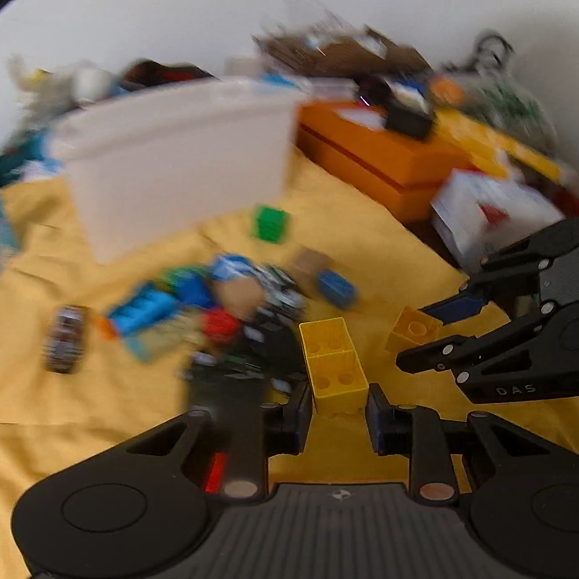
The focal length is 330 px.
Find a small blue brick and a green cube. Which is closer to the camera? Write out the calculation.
Small blue brick: at (334, 288), depth ≈ 26.0 cm
Green cube: at (270, 222), depth ≈ 30.3 cm
Compare the depths: 26.0 < 30.3
Closer to the camera: small blue brick
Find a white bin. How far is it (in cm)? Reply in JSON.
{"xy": [158, 161], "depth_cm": 23.5}
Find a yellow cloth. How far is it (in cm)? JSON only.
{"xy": [82, 423], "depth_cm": 16.3}
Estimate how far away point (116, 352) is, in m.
0.206
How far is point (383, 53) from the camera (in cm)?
46.0
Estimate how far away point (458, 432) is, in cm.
8.5
